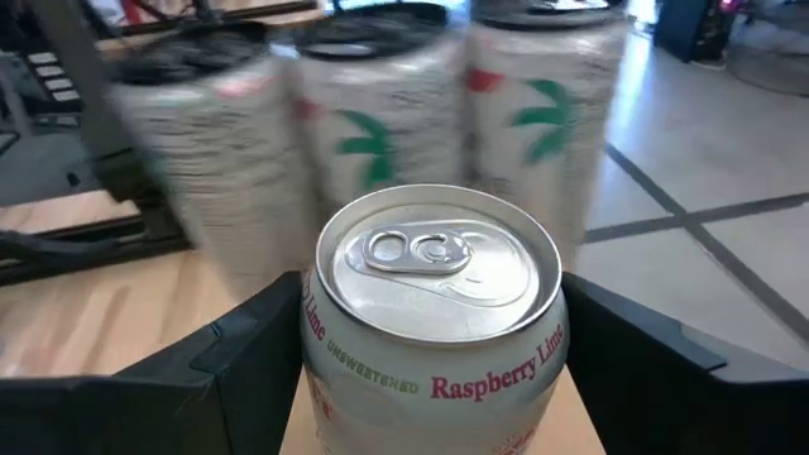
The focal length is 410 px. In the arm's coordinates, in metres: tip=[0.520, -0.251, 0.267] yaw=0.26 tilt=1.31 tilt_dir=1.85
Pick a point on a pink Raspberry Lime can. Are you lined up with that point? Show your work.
Pink Raspberry Lime can: at (436, 317)
Spot straight below the gripper: (442, 296)
Error right in the image ≈ -0.002 m
Error up in the image ≈ -0.024 m
Image right, in the arm's axes = (cos(yaw), sin(yaw)) = (cos(0.26), sin(0.26)) = (0.966, 0.257)
Image up, in the arm's axes = (-sin(yaw), cos(yaw)) = (-0.257, 0.966)
Move = error right * image right + error up * image up = -0.002 * (0.966, 0.257) + (-0.024) * (-0.257, 0.966) = (0.004, -0.024) m
New position = tip + move = (0.520, -0.251) + (0.004, -0.024) = (0.524, -0.275) m
Length of the move = sqrt(0.004^2 + (-0.024)^2) = 0.024 m
Lined up (within 0.02 m)? 0.024 >= 0.02, so no
